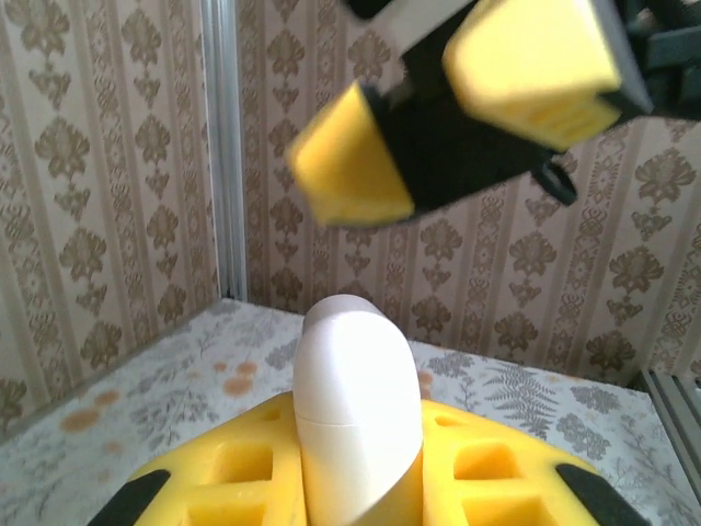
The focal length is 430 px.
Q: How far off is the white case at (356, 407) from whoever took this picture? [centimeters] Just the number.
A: 6.2
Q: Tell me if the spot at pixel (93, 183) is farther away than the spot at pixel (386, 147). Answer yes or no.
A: Yes.
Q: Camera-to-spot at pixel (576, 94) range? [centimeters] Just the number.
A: 10.1
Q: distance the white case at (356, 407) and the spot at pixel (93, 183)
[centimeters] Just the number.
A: 61.0
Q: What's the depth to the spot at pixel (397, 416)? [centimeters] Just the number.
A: 6.4
